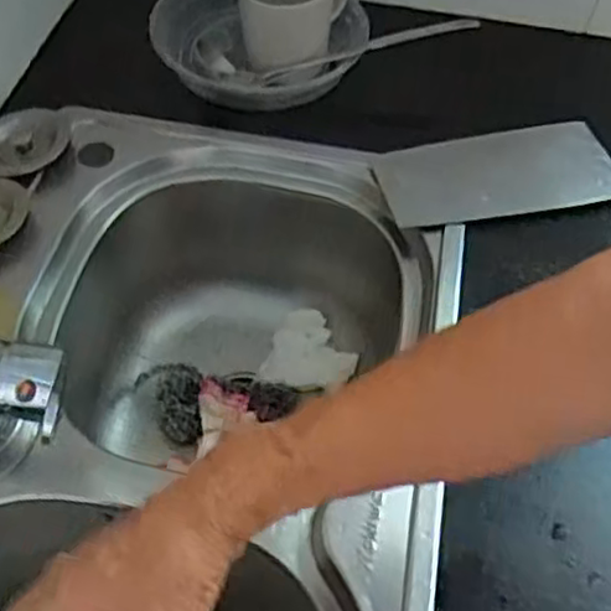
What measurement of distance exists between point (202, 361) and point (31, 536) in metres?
0.26

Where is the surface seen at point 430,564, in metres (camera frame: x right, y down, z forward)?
(0.075, 0.154, 0.491)

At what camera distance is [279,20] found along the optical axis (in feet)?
2.40

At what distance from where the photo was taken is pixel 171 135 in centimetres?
69.2

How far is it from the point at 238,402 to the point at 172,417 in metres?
0.06

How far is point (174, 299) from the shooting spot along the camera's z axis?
2.627ft

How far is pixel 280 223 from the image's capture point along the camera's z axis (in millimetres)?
794

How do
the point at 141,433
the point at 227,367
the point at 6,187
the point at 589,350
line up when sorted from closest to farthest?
the point at 589,350
the point at 6,187
the point at 141,433
the point at 227,367

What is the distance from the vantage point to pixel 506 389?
351 mm

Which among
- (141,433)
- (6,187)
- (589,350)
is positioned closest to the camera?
(589,350)

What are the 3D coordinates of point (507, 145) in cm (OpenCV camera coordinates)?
(18.0, -14.3, 70.8)

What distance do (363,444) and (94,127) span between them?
17.46 inches

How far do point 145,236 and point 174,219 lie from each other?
3.2cm

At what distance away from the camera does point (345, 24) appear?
2.622 feet

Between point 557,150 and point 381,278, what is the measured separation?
210mm

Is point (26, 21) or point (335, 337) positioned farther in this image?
point (26, 21)

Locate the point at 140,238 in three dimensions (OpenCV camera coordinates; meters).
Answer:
(-0.162, -0.066, 0.784)

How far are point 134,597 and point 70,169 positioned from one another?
1.329 ft

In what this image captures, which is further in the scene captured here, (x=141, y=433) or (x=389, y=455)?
(x=141, y=433)

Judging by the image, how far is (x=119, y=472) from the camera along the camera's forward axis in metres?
0.55

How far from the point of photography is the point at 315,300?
0.80m

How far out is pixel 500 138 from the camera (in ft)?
2.34

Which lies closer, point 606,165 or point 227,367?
point 606,165
